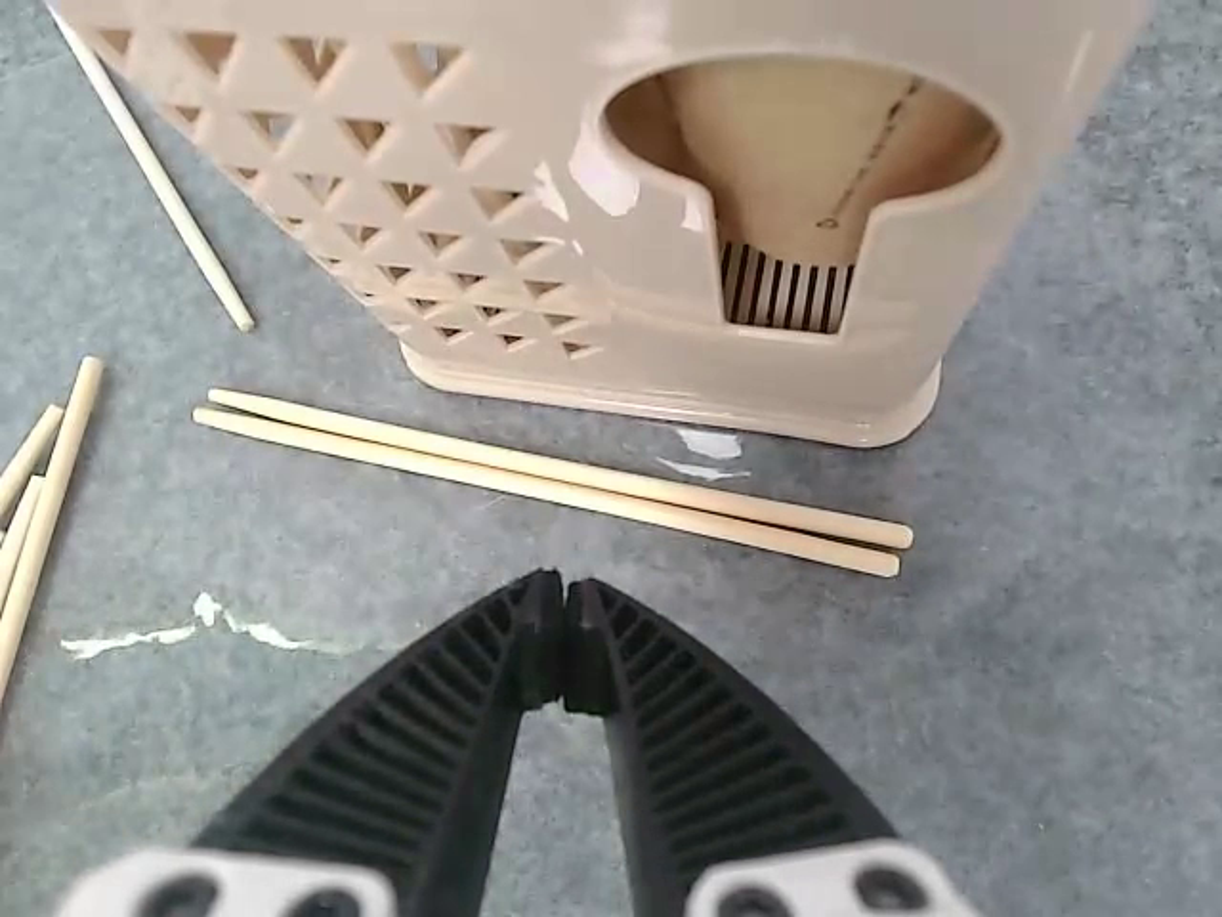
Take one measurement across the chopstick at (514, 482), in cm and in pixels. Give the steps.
True size ≈ 19.5 cm
Edges: (195, 412), (898, 567)
Size in the image = √((898 - 195)² + (567 - 412)²) = 720 px
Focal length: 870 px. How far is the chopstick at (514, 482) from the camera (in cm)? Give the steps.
Distance = focal length · true size / size in the image = 870 · 19.5 / 720 = 23.6 cm
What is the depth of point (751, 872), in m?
0.076
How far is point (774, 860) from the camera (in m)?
0.078
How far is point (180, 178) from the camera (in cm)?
27.6
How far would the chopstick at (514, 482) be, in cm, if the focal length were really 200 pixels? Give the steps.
Distance = focal length · true size / size in the image = 200 · 19.5 / 720 = 5.4 cm
